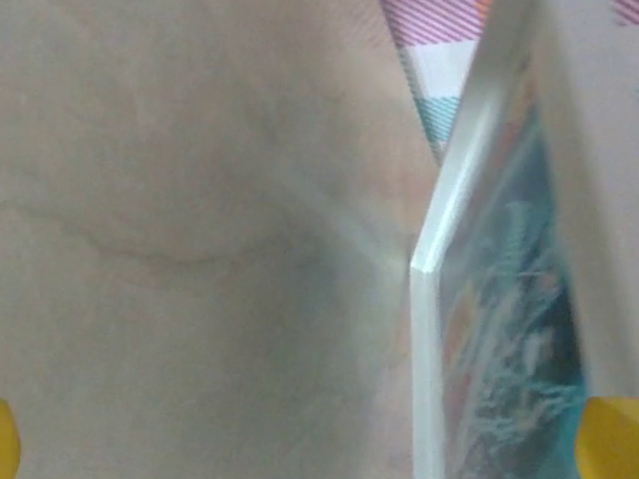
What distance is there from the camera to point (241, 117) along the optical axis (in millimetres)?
345

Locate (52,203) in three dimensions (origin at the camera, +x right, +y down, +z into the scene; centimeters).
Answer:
(-11.2, -1.5, 22.9)

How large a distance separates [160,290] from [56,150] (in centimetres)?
9.6

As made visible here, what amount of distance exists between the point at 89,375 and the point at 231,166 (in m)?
0.147

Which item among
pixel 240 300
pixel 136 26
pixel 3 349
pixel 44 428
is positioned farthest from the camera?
pixel 240 300

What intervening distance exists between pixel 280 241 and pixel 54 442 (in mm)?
202

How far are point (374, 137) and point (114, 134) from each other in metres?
0.328

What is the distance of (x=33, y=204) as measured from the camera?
0.726 ft

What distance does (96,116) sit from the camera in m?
0.245

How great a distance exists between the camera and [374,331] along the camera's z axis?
0.590m

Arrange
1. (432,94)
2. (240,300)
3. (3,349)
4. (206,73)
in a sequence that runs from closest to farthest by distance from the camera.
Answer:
(3,349), (206,73), (240,300), (432,94)

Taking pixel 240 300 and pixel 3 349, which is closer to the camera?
pixel 3 349

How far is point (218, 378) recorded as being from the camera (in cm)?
34.9

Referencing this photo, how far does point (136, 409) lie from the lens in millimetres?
287

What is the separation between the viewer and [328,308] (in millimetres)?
486

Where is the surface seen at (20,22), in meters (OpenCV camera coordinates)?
(-0.116, -0.085, 0.208)

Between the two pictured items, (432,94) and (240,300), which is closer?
(240,300)

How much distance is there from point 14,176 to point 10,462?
0.501ft

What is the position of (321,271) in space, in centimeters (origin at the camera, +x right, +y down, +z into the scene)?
(0.1, 2.6, 46.5)

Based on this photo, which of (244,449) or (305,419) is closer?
(244,449)

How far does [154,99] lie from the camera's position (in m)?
0.277

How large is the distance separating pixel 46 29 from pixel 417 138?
0.502m

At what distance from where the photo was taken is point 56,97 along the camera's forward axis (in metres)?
0.226
